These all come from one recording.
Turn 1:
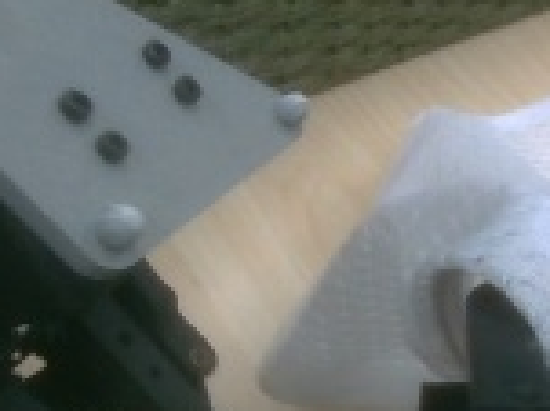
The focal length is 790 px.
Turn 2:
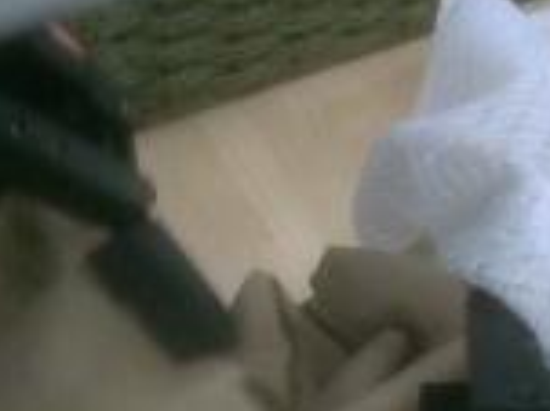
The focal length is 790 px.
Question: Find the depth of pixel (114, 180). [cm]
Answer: The range from the camera to pixel (114, 180) is 22.2 cm.

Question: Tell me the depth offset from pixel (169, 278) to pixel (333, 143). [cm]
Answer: Measured from the camera, pixel (333, 143) sits behind pixel (169, 278) by 10.3 cm.

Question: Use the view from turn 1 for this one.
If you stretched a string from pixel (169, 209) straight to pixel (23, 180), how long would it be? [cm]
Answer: The distance from pixel (169, 209) to pixel (23, 180) is 2.0 cm.

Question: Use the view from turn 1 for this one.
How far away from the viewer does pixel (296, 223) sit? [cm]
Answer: Pixel (296, 223) is at a depth of 33.6 cm.

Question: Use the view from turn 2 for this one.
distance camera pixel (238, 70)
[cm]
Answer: The distance from the camera to pixel (238, 70) is 33.6 cm.

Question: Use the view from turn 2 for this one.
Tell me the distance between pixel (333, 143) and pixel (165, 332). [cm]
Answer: Pixel (333, 143) and pixel (165, 332) are 13.1 cm apart.

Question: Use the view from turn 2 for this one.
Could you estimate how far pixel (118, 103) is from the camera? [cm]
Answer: The camera is separated from pixel (118, 103) by 23.1 cm.

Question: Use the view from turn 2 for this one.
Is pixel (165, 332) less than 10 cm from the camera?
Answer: no

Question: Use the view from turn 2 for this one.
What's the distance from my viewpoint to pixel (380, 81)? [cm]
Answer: Pixel (380, 81) has a depth from the camera of 35.8 cm.

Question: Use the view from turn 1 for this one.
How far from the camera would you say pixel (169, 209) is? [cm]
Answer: The distance from the camera to pixel (169, 209) comes out to 12.2 cm.

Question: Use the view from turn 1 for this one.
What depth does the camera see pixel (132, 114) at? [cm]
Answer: From where the picture was taken, pixel (132, 114) is about 12.6 cm away.

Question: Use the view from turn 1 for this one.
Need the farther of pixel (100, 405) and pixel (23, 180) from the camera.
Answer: Of pixel (100, 405) and pixel (23, 180), the one farther from the camera is pixel (100, 405).

